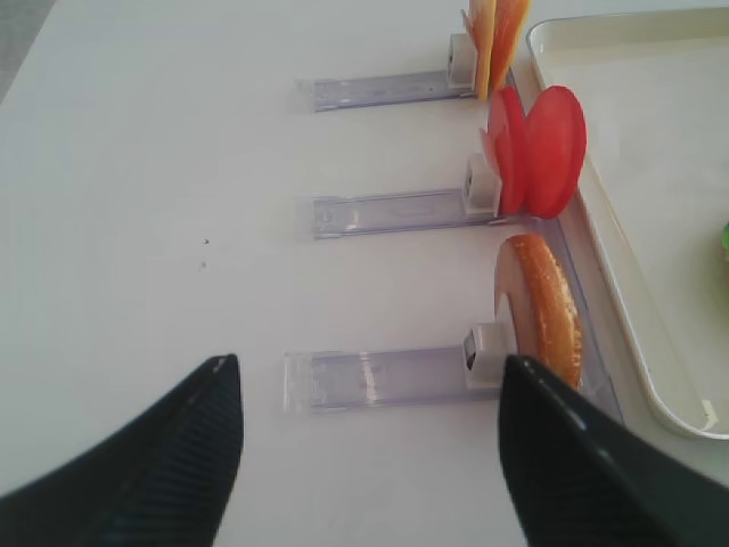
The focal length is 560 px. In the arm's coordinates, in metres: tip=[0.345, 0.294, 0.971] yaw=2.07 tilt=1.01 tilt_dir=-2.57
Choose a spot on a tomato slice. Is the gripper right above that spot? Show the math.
Tomato slice: pixel (555, 120)
Going straight down, the gripper lands at: (411, 537)
Error right in the picture ~ 0.103 m
Error up in the picture ~ 0.214 m
Picture right, in the arm's axes = (cos(yaw), sin(yaw)) = (cos(2.07), sin(2.07)) = (-0.479, 0.878)
Picture up, in the arm's axes = (-sin(yaw), cos(yaw)) = (-0.878, -0.479)
Move = error right * picture right + error up * picture up = 0.103 * (-0.479, 0.878) + 0.214 * (-0.878, -0.479) = (-0.237, -0.012) m
Goal = tip + move = (0.345, 0.294) + (-0.237, -0.012) = (0.108, 0.282) m
Length of the move = sqrt((-0.237)**2 + (-0.012)**2) = 0.237 m
Lined up (within 0.02 m)? 0.237 >= 0.02, so no
